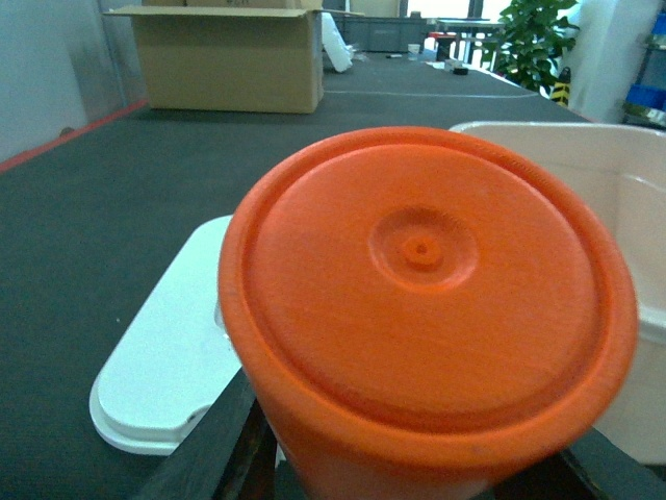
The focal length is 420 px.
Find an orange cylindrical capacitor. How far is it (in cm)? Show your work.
Pixel: (427, 302)
Opposite edges: (343, 135), (512, 473)
Span in pixels = √((512 - 343)² + (473 - 135)²) = 378 px
True span ≈ 5.4 cm
Distance = focal length × true span / span in pixels = 420 × 5.4 / 378 = 6.0 cm
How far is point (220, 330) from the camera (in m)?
0.379
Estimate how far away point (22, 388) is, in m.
0.328
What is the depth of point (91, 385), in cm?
33.0
